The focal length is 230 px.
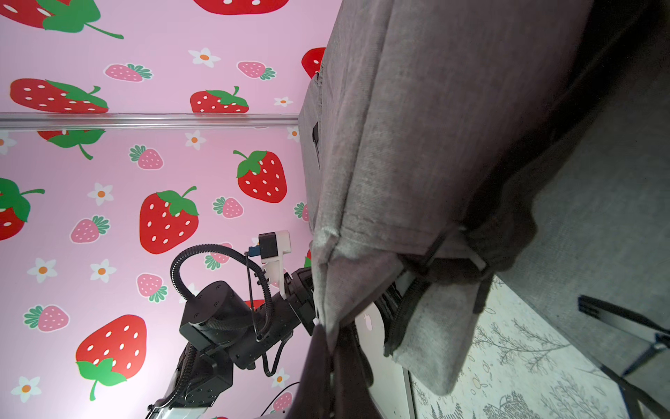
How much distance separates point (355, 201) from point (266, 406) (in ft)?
3.246

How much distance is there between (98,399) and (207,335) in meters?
0.741

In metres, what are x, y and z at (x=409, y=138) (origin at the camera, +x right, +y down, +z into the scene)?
(0.024, -0.020, 0.073)

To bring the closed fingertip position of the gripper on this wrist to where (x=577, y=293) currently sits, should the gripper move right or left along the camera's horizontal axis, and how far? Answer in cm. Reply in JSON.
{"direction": "right", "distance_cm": 13.5}

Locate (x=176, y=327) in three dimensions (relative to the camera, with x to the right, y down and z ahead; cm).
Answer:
(-48.5, 35.6, 73.8)

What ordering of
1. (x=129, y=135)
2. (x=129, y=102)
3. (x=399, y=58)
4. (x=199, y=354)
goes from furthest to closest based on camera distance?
1. (x=129, y=135)
2. (x=129, y=102)
3. (x=199, y=354)
4. (x=399, y=58)

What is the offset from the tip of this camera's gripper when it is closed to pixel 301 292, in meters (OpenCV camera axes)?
(-0.041, 0.057, 0.222)

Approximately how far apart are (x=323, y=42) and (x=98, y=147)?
73.4 cm

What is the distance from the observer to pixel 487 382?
0.754ft

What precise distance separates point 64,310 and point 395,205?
3.301ft

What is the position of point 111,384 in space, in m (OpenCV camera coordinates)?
(-0.639, 0.483, 0.682)

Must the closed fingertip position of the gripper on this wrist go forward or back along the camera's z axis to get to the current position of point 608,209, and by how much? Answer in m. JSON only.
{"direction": "forward", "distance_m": 0.018}

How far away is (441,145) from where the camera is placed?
0.076 meters

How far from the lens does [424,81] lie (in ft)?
0.228

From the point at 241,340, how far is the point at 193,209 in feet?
1.970

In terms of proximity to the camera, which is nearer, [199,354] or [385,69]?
[385,69]

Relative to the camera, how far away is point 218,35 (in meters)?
0.487

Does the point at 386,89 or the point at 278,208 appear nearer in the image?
the point at 386,89

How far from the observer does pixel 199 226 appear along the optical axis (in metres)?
0.780

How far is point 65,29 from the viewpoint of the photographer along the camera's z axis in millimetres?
426

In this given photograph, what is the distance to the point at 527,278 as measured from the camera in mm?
155

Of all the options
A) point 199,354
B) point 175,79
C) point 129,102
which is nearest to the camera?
point 199,354

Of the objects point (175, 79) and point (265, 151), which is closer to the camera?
point (175, 79)

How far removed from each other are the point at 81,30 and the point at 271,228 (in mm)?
614

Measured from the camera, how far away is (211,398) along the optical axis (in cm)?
32.8

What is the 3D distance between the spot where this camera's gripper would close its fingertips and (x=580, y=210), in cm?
14.1

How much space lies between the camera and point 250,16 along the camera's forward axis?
452 millimetres
